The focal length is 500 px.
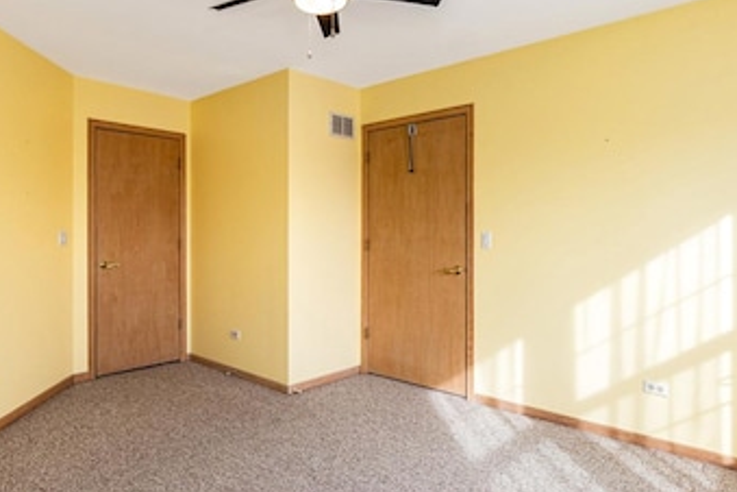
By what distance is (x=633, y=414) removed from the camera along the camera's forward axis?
10.4 feet

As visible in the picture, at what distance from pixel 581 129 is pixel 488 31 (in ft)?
2.79

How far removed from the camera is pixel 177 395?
148 inches

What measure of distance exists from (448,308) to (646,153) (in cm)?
167

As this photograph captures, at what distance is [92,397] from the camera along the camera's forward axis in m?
3.63

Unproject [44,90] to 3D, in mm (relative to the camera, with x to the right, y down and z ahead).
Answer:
(-2341, -1123, 3368)

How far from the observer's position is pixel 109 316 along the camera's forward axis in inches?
162

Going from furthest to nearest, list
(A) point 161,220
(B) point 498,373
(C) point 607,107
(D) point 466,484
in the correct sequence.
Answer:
(A) point 161,220
(B) point 498,373
(C) point 607,107
(D) point 466,484

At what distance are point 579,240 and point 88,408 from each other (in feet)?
11.4

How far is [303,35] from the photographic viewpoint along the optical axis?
3.14 m

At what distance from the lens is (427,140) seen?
3.98m

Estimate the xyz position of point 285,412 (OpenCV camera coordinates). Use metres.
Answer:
(-0.60, 1.13, 3.49)

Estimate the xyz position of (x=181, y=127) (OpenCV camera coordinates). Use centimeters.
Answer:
(-179, -113, 456)

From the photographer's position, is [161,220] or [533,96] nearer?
[533,96]

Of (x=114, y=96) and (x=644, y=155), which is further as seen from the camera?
(x=114, y=96)

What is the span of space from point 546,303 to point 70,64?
3819 mm

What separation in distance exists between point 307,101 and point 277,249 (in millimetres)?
1190

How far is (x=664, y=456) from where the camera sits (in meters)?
3.00

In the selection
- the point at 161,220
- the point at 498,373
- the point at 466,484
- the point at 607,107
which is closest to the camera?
the point at 466,484

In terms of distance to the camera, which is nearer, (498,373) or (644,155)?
(644,155)

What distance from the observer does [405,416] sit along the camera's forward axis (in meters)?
3.51

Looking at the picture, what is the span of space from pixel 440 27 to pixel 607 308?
78.2 inches

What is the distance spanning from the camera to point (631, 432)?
10.4ft
